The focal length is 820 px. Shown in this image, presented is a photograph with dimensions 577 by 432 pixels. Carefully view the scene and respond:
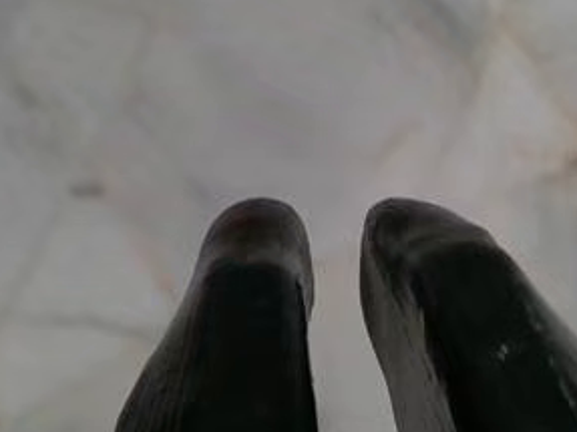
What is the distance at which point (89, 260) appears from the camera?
0.768 m

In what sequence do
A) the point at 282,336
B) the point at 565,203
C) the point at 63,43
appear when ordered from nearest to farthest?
the point at 282,336 → the point at 565,203 → the point at 63,43

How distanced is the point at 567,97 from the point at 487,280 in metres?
0.685

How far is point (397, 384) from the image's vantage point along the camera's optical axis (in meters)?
0.082

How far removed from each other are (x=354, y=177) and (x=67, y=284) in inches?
11.42

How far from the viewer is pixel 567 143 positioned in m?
0.699

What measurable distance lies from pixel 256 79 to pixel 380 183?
0.166 m

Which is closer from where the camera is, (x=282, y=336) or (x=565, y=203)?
(x=282, y=336)

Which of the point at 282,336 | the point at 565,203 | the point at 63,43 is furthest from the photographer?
the point at 63,43

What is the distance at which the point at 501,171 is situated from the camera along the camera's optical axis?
2.307 ft

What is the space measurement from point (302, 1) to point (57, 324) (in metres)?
0.395

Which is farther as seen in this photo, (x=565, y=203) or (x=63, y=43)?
(x=63, y=43)

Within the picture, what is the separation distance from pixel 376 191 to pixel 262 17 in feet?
0.721

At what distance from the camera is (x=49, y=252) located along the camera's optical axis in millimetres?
778

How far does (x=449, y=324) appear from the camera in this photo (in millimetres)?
69

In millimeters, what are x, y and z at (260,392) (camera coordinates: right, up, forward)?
(-2, -13, 63)

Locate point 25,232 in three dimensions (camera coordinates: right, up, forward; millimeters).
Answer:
(-261, -15, 786)

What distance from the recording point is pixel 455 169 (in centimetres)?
71.3

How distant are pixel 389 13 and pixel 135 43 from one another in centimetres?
25.8

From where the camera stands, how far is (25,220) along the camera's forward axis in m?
0.790

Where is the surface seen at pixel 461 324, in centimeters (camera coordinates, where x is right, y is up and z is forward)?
(1.4, -0.9, 6.9)

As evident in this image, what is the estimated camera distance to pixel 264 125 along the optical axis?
0.774 meters

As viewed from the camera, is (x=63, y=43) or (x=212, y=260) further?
(x=63, y=43)
